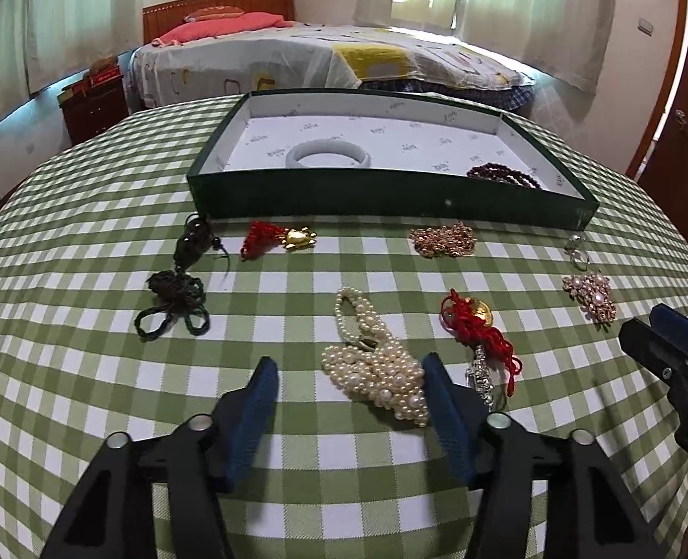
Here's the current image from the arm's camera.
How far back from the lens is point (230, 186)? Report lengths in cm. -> 17.1
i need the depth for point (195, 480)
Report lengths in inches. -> 2.0
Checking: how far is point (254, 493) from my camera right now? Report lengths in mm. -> 90
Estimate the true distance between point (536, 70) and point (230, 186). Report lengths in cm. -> 185.8
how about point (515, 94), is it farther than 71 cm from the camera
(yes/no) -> yes
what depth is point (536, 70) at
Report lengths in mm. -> 1133
